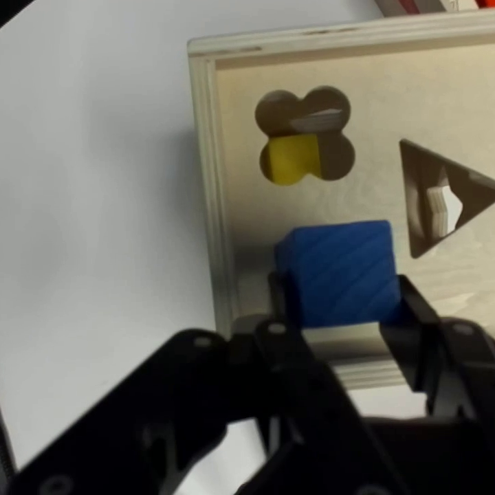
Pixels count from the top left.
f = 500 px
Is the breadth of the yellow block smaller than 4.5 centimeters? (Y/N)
Y.
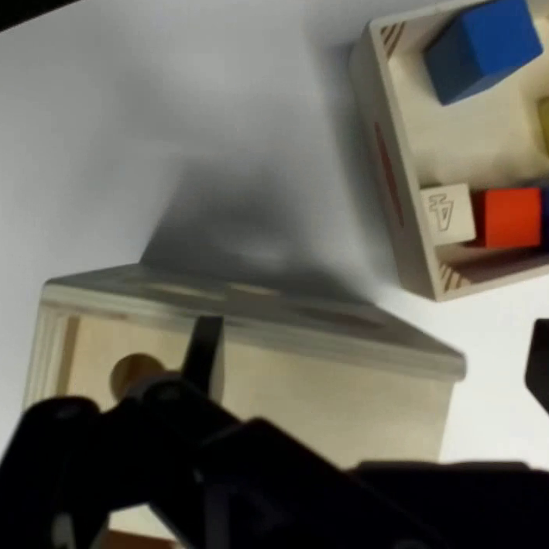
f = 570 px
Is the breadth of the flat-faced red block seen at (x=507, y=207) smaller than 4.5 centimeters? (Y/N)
Y.
